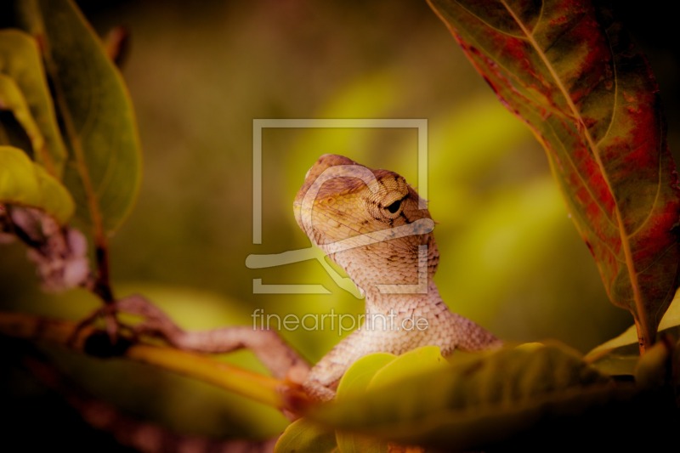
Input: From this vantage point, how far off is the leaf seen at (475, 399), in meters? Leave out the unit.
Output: 0.10
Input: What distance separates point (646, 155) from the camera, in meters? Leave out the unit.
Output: 0.13
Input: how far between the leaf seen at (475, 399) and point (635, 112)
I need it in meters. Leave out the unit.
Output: 0.07
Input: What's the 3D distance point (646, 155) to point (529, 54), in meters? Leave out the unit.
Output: 0.03
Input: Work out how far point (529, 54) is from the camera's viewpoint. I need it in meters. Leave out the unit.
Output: 0.14
